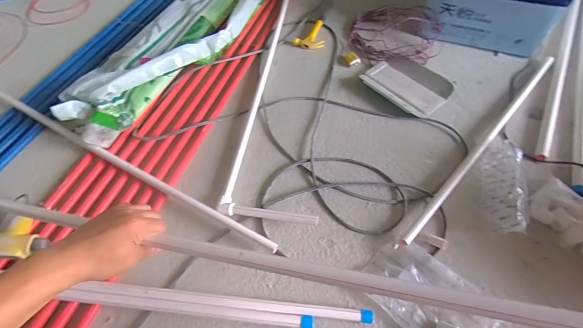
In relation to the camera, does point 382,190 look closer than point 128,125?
Yes

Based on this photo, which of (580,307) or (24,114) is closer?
(580,307)

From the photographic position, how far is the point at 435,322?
0.554 metres

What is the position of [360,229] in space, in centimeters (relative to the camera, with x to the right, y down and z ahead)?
(15.5, 14.8, 66.4)

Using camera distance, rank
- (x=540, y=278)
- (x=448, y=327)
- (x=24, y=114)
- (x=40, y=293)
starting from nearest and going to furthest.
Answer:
(x=40, y=293) → (x=448, y=327) → (x=540, y=278) → (x=24, y=114)

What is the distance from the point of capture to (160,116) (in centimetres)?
86.4

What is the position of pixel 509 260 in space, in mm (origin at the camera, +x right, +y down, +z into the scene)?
(473, 210, 638)

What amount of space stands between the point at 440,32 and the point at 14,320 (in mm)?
1192

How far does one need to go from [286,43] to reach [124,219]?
871mm

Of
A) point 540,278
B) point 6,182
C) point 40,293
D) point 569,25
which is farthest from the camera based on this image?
point 569,25

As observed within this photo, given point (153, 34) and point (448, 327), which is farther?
point (153, 34)

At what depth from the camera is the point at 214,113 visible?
869mm

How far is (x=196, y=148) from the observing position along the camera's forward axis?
0.807 metres

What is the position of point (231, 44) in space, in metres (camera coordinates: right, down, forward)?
(-0.202, -0.404, 0.998)

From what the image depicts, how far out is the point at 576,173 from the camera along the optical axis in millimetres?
719

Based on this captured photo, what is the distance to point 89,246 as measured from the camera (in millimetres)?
352

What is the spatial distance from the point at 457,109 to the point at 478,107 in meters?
0.063

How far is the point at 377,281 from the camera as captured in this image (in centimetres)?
32.4

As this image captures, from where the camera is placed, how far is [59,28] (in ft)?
3.963

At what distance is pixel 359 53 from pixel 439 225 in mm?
617

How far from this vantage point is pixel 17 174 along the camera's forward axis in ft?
2.473

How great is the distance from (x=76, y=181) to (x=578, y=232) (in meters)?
1.174

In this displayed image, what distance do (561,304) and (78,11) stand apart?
185.4 cm
